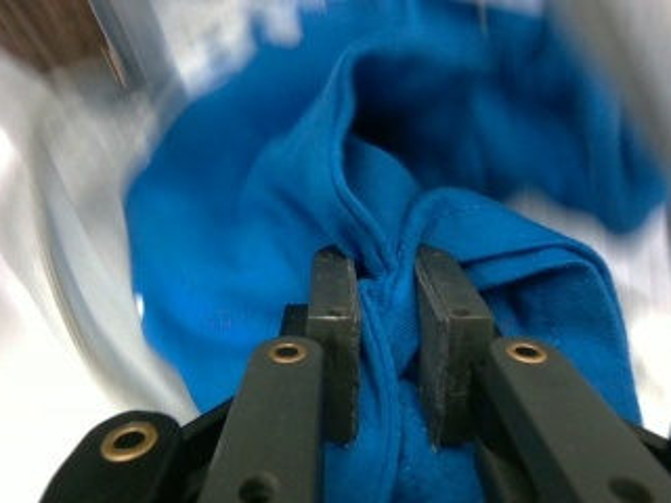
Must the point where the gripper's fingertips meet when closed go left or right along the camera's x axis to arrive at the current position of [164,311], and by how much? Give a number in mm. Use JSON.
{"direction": "left", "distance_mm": 52}

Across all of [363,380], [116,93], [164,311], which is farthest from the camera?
[116,93]

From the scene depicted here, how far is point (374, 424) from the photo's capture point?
0.251ft

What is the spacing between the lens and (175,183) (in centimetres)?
13.9

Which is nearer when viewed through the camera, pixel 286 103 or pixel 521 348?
pixel 521 348

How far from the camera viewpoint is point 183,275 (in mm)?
118

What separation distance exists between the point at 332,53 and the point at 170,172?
0.06 m

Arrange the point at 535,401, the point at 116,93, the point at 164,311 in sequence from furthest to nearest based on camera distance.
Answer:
the point at 116,93 → the point at 164,311 → the point at 535,401

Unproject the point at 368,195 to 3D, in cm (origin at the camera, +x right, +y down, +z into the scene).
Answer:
(0.7, -1.2, 9.7)

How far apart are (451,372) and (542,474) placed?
0.02 metres

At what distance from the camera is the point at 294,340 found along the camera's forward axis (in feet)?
0.23

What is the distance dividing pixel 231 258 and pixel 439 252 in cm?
5.4

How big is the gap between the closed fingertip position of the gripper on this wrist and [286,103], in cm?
5.6

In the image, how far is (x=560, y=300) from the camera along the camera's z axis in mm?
89

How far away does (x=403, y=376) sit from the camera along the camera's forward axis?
0.08m

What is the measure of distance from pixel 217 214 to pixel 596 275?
9.7cm

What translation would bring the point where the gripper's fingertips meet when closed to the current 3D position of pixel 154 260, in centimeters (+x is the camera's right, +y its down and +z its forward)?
(-5.9, -0.4, 1.2)

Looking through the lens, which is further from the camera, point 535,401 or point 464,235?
point 464,235

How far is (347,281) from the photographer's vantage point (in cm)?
8.4

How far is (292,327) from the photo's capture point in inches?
3.18

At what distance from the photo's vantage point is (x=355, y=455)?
74mm

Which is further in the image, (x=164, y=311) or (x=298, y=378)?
(x=164, y=311)

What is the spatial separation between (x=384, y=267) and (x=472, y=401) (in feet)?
0.10

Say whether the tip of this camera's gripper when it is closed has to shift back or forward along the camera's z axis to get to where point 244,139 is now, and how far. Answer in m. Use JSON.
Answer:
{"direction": "forward", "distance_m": 0.021}

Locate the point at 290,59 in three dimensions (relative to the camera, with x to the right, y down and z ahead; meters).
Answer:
(-0.012, -0.052, 0.123)

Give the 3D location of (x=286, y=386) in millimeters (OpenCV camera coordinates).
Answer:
(-6, 18, 60)

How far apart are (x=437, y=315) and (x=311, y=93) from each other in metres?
0.08
